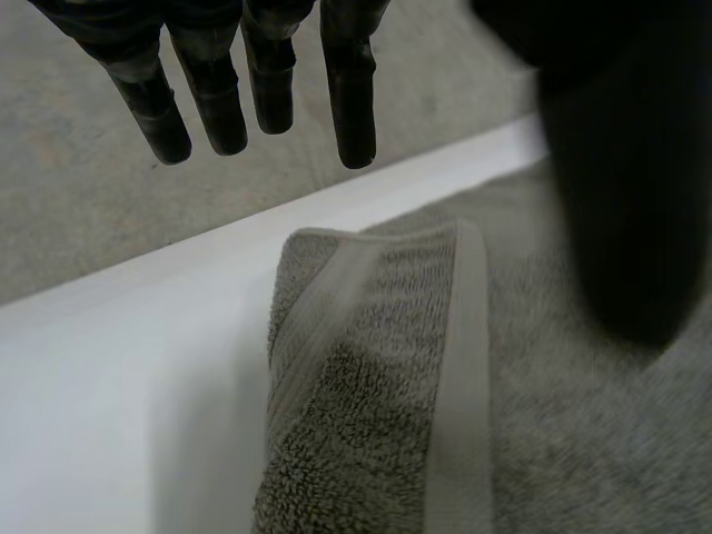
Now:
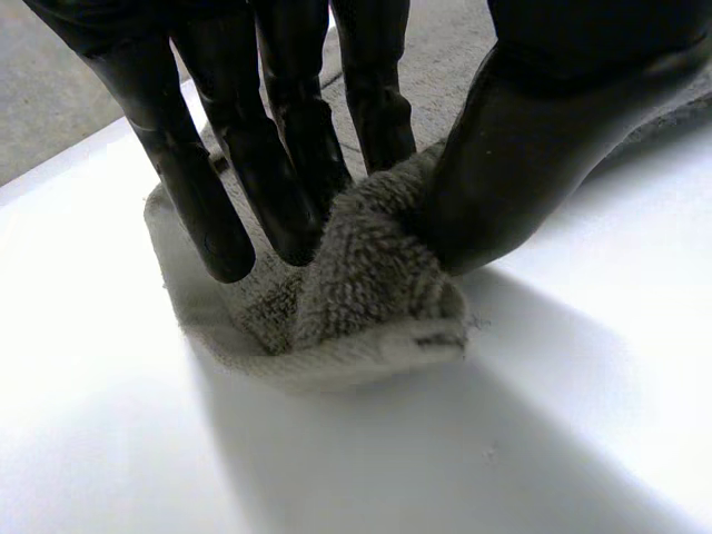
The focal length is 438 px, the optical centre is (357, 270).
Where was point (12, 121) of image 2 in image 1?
[9, 252]
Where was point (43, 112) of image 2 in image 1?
[46, 247]
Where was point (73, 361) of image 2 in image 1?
out of view
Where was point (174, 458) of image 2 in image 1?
out of view
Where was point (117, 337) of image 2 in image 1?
out of view
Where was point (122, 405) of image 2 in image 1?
out of view
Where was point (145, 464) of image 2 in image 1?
out of view
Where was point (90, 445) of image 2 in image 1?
out of view
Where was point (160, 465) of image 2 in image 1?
out of view
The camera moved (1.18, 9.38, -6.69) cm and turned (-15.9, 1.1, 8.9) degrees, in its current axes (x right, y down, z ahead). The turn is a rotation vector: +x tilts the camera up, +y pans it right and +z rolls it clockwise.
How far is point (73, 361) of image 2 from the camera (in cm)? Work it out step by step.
In image 1: out of view, so can't triangulate
Depth by eye ~ 18.4 cm
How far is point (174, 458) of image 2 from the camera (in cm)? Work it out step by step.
In image 1: out of view, so can't triangulate
Depth by eye ~ 13.0 cm
